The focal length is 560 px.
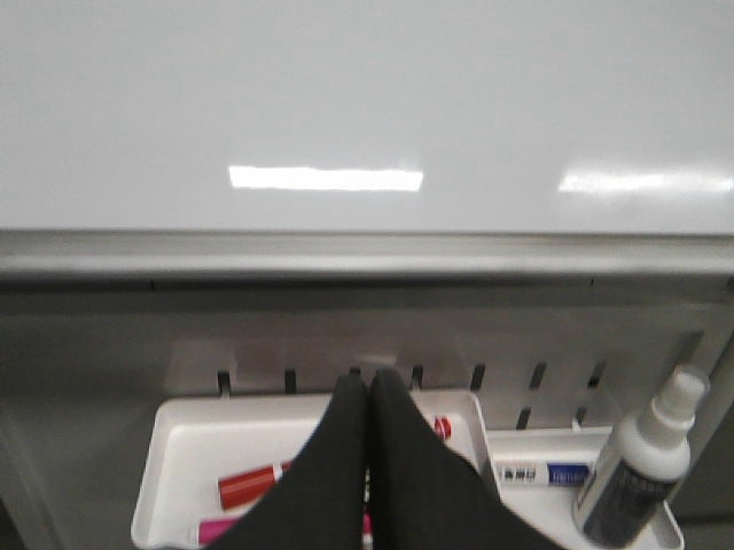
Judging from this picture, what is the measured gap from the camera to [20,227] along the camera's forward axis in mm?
238

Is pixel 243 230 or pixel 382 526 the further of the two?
pixel 243 230

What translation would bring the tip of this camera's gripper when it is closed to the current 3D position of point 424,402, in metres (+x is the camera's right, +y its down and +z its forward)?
(0.034, 0.059, 0.247)

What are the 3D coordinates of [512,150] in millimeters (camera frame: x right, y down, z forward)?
(65, -52, 259)

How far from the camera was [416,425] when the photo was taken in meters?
0.09

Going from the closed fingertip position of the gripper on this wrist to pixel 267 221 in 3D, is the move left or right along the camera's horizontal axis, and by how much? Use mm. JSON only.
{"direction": "left", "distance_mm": 47}

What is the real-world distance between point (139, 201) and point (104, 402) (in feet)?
0.54

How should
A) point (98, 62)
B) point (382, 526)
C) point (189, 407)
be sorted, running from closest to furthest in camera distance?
point (382, 526) → point (98, 62) → point (189, 407)

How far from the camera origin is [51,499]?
392mm

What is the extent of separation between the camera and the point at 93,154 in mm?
238

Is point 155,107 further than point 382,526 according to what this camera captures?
Yes

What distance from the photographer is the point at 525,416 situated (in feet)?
1.27

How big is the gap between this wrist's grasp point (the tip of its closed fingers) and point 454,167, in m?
0.16

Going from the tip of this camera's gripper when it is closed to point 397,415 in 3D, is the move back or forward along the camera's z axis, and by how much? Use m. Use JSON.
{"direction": "back", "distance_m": 0.024}

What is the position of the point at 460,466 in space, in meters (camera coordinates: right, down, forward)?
(0.012, 0.029, 0.079)

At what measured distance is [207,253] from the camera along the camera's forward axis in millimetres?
244

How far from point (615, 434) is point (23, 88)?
34.4 cm

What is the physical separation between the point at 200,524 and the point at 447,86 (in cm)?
25.8

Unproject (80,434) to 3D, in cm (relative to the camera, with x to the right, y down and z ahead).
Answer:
(-18.4, 10.9, 35.8)

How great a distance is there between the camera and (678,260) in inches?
10.39

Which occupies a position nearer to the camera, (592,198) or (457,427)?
(592,198)

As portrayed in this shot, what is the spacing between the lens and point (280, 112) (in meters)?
0.25

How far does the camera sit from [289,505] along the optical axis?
0.07 meters

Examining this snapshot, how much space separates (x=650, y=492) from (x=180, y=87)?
319 millimetres

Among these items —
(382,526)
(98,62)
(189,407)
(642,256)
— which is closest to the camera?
(382,526)

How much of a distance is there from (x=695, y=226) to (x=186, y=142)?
9.32 inches

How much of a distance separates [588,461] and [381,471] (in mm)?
358
